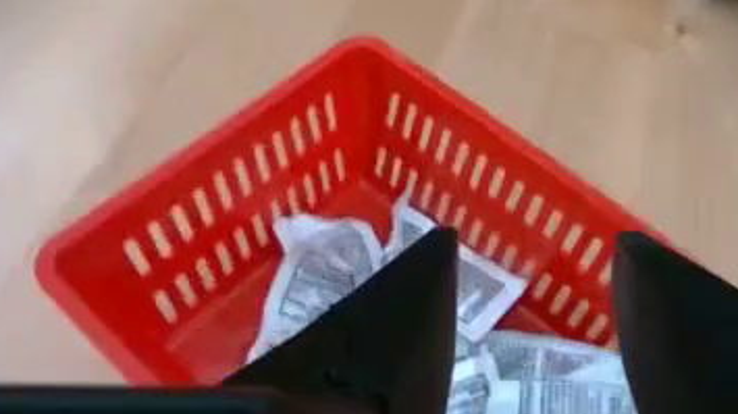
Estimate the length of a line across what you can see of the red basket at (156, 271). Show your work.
Real span ≈ 13.8 cm
Opposite edges: (59, 233), (582, 181)
Apparent span = √((582 - 59)² + (233 - 181)²) = 526 px
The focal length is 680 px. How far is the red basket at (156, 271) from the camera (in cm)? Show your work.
Distance from the camera = focal length × real span / apparent span = 680 × 13.8 / 526 = 17.8 cm
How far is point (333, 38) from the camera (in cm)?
29.8
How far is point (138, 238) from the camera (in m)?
0.175
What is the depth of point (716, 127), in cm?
30.6
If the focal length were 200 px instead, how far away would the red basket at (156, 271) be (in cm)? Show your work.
Distance from the camera = focal length × real span / apparent span = 200 × 13.8 / 526 = 5.2 cm
